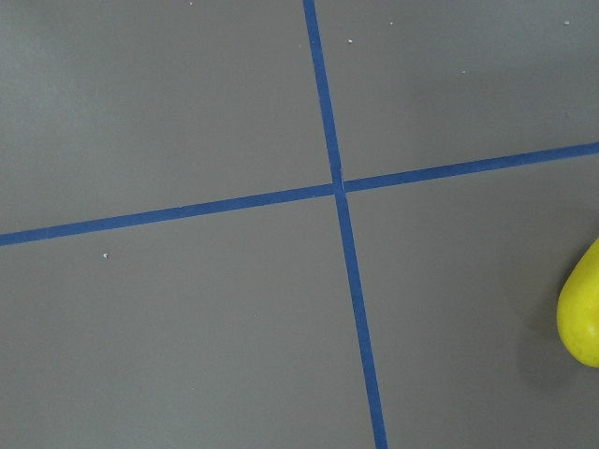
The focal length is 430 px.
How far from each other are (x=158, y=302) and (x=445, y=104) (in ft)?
0.994

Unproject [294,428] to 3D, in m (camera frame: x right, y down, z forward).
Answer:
(-0.004, 0.172, 0.368)

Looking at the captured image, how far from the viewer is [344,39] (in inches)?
15.07

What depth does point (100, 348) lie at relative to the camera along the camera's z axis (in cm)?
37.5

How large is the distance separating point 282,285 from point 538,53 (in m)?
0.302

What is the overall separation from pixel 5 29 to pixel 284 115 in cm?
26.5

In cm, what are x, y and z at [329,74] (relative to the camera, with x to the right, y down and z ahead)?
(2.7, -13.4, 38.2)

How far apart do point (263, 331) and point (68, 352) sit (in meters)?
0.170

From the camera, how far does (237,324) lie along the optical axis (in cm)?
37.3

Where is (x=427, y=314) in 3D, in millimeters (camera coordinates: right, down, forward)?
(109, 75, 371)

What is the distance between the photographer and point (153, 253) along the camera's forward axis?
377 millimetres

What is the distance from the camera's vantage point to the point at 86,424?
37.2 centimetres

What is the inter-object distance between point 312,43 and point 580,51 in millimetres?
235

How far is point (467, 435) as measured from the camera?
1.199 ft

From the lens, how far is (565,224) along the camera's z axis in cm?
37.1

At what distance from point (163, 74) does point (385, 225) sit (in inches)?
9.30

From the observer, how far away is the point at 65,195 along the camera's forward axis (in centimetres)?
38.1

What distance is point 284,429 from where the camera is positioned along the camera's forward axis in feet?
1.209
